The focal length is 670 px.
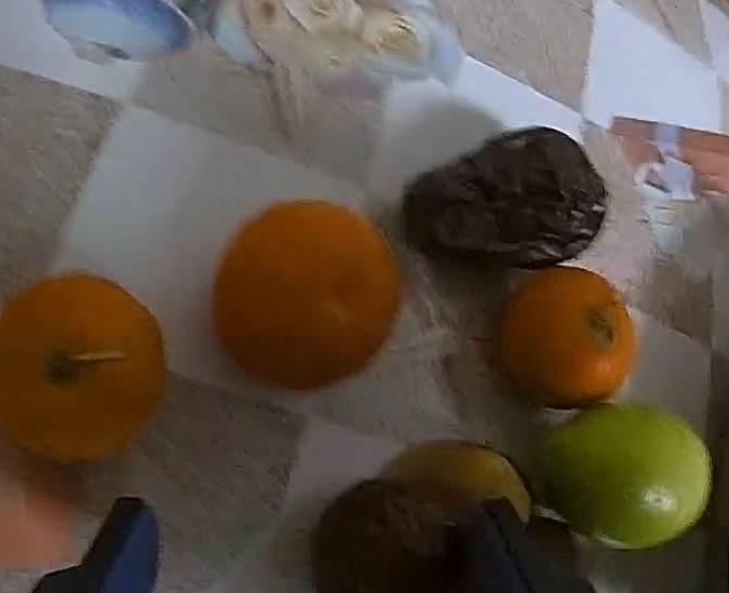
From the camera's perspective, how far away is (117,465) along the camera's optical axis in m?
0.132

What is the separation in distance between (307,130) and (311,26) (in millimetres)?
36

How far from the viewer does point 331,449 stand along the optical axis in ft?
0.495

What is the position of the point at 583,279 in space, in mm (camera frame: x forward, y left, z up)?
(158, -54, 5)

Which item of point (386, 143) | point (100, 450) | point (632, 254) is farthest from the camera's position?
point (632, 254)

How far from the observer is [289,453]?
0.483 feet

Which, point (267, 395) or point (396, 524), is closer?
point (396, 524)

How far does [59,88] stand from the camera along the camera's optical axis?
15.2 cm

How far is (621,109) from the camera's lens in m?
0.220

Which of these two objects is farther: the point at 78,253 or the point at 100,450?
the point at 78,253

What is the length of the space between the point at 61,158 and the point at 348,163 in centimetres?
7.5

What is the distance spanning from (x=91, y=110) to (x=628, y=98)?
181 millimetres

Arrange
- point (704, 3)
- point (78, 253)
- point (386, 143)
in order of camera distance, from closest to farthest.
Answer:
1. point (78, 253)
2. point (386, 143)
3. point (704, 3)

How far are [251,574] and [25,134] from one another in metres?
0.118

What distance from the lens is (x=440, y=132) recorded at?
189 millimetres

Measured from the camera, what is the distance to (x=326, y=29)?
0.607 feet

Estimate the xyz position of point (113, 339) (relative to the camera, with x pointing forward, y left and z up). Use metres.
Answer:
(0.113, 0.045, -0.007)

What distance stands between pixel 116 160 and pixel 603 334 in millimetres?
125

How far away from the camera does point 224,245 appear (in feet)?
0.512

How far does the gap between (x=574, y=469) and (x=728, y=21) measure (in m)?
0.261

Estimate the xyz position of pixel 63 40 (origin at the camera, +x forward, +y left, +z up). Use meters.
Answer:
(0.155, 0.079, 0.070)

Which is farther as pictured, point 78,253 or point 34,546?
point 78,253

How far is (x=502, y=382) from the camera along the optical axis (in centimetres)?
17.3
